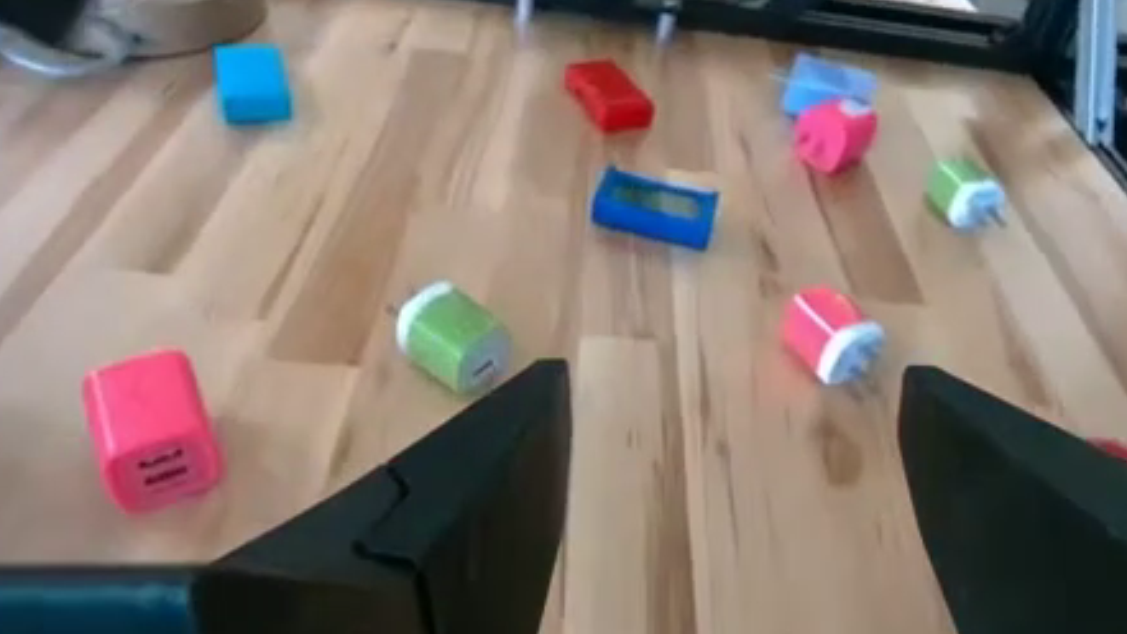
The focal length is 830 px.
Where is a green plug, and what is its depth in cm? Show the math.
Pixel: (448, 336)
Edges: (427, 373), (482, 306)
Apparent span = sqrt((482 - 427)^2 + (373 - 306)^2) = 87 px
True span ≈ 3.4 cm
Distance from the camera = focal length * true span / apparent span = 830 * 3.4 / 87 = 32.4 cm
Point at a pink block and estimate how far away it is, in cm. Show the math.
Pixel: (154, 425)
Edges: (129, 359), (171, 502)
Apparent span = sqrt((171 - 129)^2 + (502 - 359)^2) = 149 px
True span ≈ 5.0 cm
Distance from the camera = focal length * true span / apparent span = 830 * 5.0 / 149 = 27.9 cm
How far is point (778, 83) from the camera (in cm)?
60.1
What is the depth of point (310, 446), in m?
0.305
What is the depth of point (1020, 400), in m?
0.383
